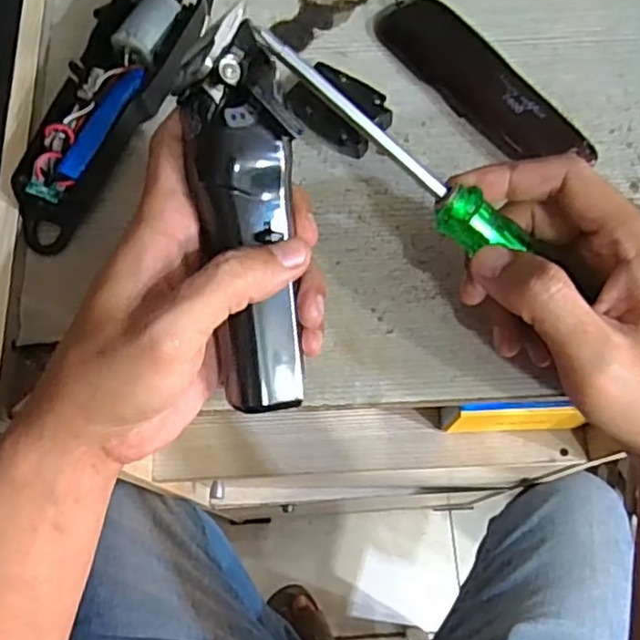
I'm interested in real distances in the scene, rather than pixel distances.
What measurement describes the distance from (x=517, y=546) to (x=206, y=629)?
0.32m

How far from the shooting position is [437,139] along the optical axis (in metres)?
0.37

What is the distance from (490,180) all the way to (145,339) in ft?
0.51

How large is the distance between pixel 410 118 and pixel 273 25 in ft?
0.33

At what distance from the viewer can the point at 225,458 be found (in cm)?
58.5

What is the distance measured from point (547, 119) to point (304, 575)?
37.47 inches

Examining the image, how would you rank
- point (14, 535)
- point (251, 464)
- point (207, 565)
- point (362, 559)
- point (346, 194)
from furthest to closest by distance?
point (362, 559) → point (207, 565) → point (251, 464) → point (346, 194) → point (14, 535)

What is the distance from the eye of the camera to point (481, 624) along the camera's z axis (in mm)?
624

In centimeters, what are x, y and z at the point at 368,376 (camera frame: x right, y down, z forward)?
(2.4, 2.7, 32.6)

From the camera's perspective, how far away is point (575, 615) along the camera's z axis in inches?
23.56

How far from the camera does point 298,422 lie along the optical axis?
0.59 meters

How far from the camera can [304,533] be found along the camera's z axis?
45.69 inches

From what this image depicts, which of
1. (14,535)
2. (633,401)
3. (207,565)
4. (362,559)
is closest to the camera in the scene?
(633,401)

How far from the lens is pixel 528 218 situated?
0.968 feet

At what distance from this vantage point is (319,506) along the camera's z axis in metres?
1.17

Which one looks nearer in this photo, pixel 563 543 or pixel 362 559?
pixel 563 543

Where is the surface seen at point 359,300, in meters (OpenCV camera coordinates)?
(0.020, -0.010, 0.338)

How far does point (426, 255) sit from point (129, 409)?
6.57 inches

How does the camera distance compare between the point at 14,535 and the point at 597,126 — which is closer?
the point at 14,535

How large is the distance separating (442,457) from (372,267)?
0.922 ft

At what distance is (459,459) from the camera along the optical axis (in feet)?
1.88

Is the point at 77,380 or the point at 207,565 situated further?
the point at 207,565

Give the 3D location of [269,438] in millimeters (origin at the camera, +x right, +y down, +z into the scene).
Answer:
(-44, 103, 589)
